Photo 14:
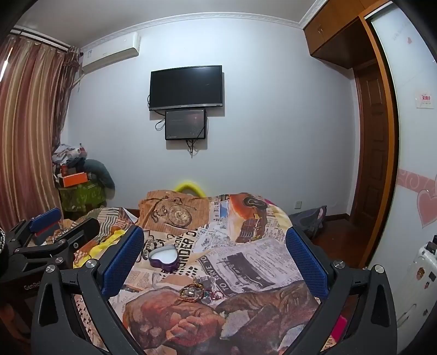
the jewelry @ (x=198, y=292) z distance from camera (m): 0.31
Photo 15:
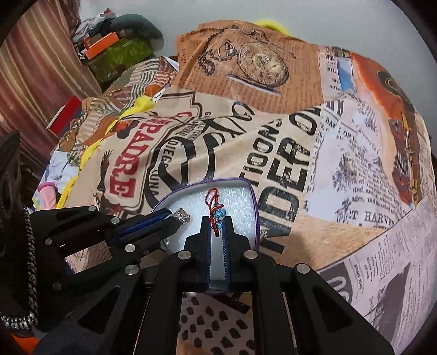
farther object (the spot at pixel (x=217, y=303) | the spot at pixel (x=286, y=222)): spot at pixel (x=286, y=222)
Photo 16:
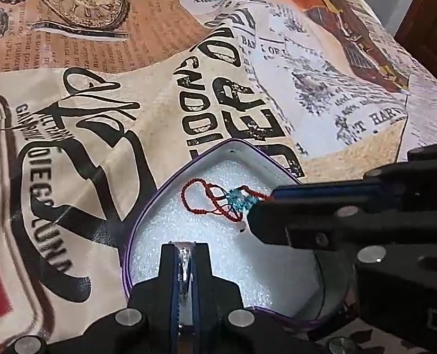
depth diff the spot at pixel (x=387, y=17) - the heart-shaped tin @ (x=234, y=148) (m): 1.63
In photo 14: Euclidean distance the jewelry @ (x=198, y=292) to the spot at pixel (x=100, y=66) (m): 2.46
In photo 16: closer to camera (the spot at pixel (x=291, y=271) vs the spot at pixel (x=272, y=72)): spot at pixel (x=291, y=271)
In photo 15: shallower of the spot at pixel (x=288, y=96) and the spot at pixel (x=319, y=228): spot at pixel (x=319, y=228)
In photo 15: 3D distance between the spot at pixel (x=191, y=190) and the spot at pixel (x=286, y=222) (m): 0.10
